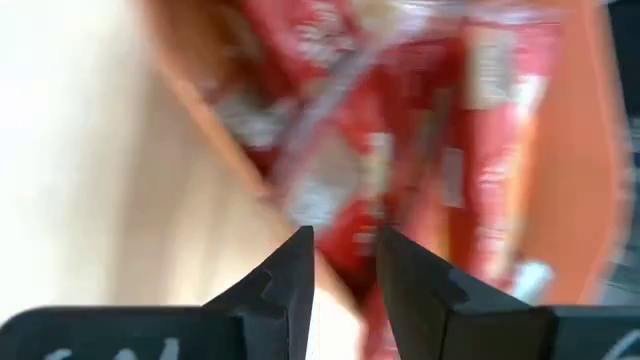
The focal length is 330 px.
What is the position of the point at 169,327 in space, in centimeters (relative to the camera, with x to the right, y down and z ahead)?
(-1.6, 1.5, 3.4)

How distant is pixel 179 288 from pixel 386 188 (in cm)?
12.6

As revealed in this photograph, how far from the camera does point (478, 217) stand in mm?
139

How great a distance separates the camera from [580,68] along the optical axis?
0.182 metres

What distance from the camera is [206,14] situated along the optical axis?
0.166 metres

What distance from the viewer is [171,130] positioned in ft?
0.549

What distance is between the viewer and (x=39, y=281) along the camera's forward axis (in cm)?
14.2

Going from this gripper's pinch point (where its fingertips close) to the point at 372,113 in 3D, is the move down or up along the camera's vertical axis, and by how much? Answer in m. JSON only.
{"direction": "up", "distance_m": 0.047}

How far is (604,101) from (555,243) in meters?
0.094

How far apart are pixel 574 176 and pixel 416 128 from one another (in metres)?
0.143

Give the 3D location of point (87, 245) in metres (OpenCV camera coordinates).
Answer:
(-0.109, 0.030, 0.151)

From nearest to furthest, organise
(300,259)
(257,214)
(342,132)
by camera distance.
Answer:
(300,259), (342,132), (257,214)

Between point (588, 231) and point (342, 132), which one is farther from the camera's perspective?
point (588, 231)

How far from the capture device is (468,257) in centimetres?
14.3

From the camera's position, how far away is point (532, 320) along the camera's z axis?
38mm

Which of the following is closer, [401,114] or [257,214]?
[401,114]

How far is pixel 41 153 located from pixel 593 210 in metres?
0.306

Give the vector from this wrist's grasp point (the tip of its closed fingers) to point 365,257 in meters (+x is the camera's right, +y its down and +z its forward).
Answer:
(0.009, 0.014, 0.029)

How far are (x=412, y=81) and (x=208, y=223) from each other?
0.130 m

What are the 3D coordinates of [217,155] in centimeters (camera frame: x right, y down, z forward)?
(-5.7, -1.5, 18.2)

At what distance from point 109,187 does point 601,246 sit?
0.948 ft

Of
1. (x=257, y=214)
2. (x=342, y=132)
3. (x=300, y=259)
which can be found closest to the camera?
(x=300, y=259)

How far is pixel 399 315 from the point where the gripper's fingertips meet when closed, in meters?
0.033

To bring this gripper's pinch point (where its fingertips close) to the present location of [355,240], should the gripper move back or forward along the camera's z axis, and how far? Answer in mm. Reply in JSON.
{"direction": "forward", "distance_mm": 27}

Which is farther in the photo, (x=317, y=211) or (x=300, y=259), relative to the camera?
(x=317, y=211)

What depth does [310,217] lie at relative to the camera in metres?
0.131

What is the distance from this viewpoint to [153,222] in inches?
6.56
